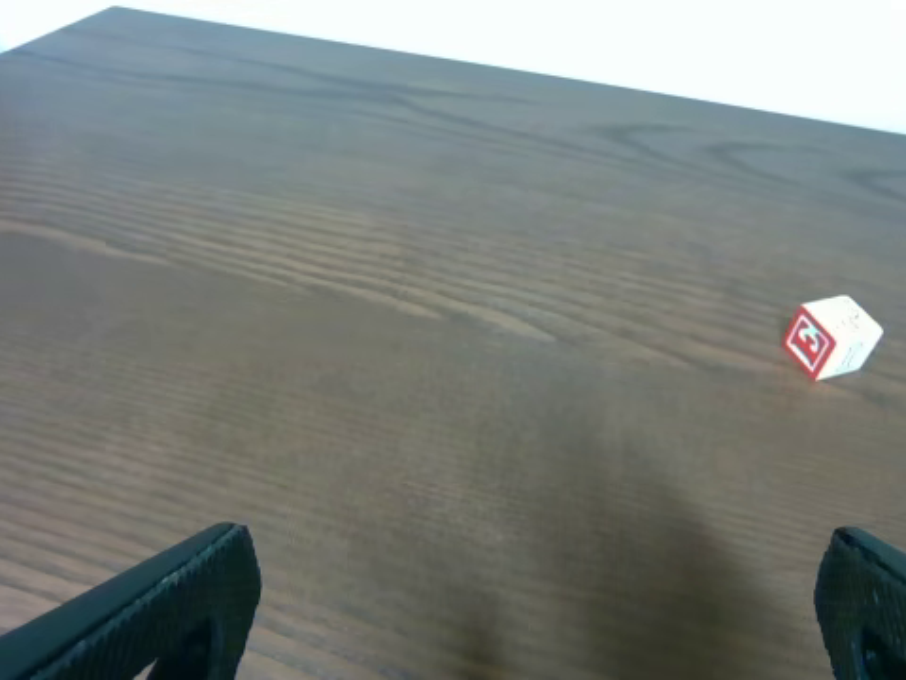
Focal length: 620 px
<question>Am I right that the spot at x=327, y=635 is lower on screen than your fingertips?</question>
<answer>yes</answer>
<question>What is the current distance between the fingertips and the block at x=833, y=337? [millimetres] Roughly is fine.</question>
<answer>256</answer>
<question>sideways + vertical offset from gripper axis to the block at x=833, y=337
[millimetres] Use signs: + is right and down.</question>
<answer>[148, 58]</answer>
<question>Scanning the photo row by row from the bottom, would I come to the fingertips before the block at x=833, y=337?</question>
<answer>yes</answer>
